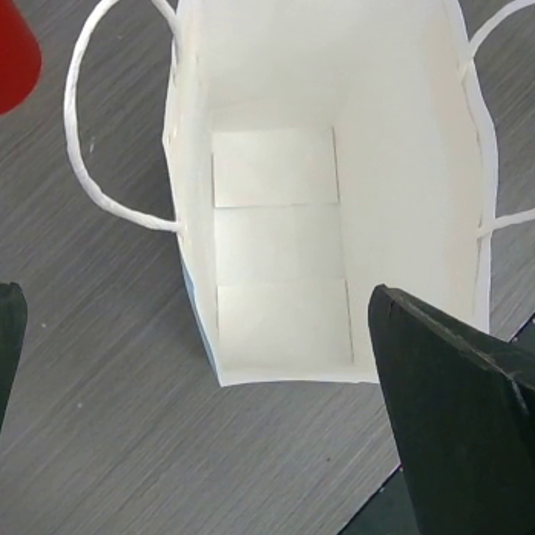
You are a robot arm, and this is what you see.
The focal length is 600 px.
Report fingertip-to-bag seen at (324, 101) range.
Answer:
35.8 centimetres
